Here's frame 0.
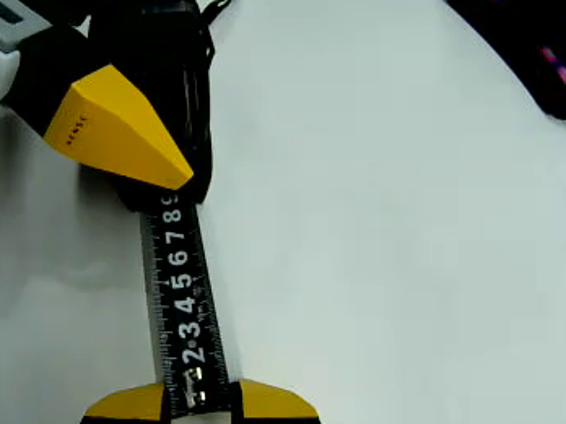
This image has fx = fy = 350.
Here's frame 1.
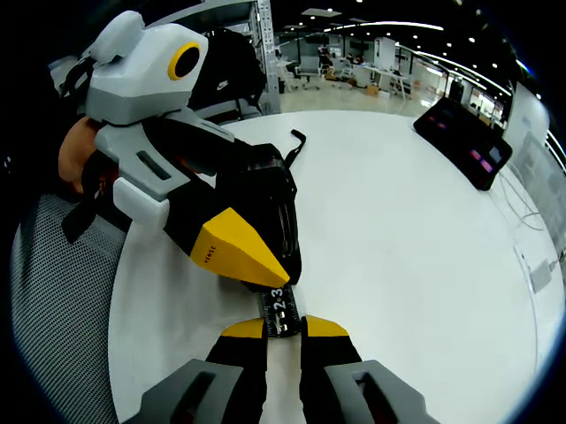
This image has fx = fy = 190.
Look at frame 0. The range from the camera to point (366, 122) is 20.6 cm.
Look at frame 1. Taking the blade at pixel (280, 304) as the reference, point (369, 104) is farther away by 213.9 cm.
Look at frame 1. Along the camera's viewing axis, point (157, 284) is 14.9 cm out.
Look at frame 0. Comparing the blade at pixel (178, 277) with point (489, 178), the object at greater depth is point (489, 178).
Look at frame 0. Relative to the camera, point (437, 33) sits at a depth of 29.9 cm.
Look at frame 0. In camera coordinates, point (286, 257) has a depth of 15.4 cm.
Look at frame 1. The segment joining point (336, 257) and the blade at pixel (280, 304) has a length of 6.4 cm.
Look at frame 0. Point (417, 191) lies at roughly 18.8 cm from the camera.
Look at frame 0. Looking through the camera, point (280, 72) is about 21.4 cm away.
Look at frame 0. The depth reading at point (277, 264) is 15.2 cm.
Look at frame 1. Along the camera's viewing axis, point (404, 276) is 13.6 cm out.
